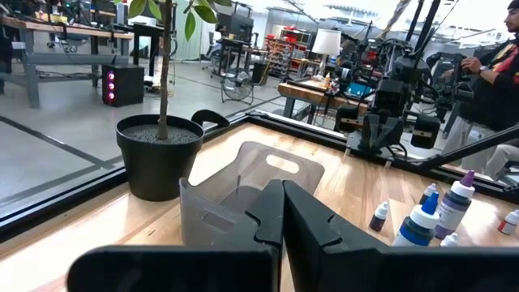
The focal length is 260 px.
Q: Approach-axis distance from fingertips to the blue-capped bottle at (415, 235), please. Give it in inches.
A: 6.2
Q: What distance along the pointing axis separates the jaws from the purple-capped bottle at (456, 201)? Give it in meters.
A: 0.260
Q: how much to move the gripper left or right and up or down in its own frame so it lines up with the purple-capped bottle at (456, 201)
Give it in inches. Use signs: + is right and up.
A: [+11.6, -6.4]
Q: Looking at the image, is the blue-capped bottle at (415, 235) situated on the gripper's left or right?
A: right
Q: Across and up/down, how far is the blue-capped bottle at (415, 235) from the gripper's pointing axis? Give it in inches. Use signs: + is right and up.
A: [+6.7, -5.7]
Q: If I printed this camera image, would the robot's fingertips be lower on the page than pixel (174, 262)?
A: no
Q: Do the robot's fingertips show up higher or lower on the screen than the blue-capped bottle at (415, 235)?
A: higher
